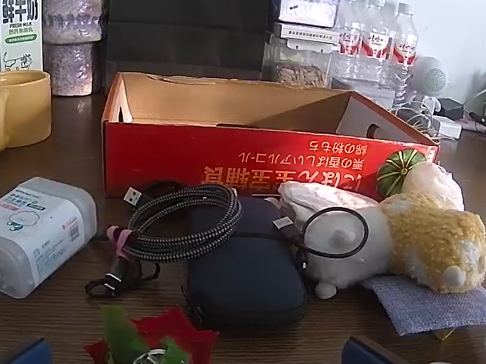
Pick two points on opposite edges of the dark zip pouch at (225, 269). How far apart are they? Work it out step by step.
True size ~ 7.1 cm
Opposite edges: (187, 278), (293, 255)
Size in pixels = sqrt((293 - 187)**2 + (278 - 255)**2) = 108 px
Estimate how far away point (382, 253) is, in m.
0.289
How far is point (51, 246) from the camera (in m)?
0.279
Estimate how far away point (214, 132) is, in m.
0.377
